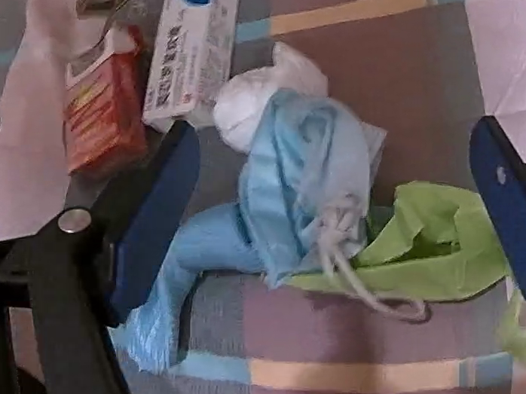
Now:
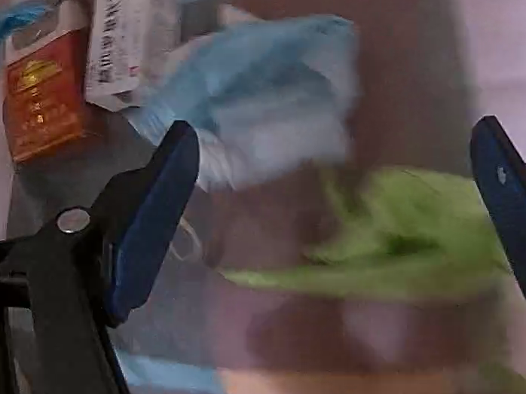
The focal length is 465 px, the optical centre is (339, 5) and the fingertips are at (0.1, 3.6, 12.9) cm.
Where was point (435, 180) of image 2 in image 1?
[452, 193]
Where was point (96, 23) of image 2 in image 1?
[156, 56]
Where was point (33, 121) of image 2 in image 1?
[83, 136]
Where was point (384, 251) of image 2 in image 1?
[404, 253]
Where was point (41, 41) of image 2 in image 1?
[93, 65]
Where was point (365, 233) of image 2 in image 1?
[387, 236]
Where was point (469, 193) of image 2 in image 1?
[476, 201]
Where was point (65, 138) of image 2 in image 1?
[106, 149]
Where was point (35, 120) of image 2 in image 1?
[85, 135]
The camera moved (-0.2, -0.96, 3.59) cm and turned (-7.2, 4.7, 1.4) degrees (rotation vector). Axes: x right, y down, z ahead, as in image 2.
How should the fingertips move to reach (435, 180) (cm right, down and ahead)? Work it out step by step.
Same point in image 1: (452, 193)
Lens distortion: large, but it mostly cancels out here
Corrected for the turn = (452, 193) rotated by (7.2, -4.7, -1.4) degrees = (412, 123)
Disparity in y = 123 - 180 = -57 px
Pixels from centre = 123 - 5 = 118 px
Depth = (focal length * move down - pixels from centre * move ahead) / disparity = (465 * (-0.96) - 118 * 3.59) / (-57) = (-446.4 - 423.62) / (-57) = -870.02 / (-57) = 15.3 cm
Right of the camera: about 3.4 cm
Down from the camera: about 6.2 cm
Offset = (right, down, depth) - fingertips = (3.4, 6.2, 15.3) - (0.1, 3.6, 12.9) = (3.3, 2.6, 2.4) cm
Between the fingers? no
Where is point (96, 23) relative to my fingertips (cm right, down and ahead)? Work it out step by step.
Same point in image 1: (156, 56)
Lens distortion: too large to triangulate
Depth: about 23.5 cm
Right of the camera: about -13.6 cm
Down from the camera: about 1.0 cm
Offset = (right, down, depth) - fingertips = (-13.6, 1.0, 23.5) - (0.1, 3.6, 12.9) = (-13.7, -2.6, 10.6) cm
Between the fingers? no
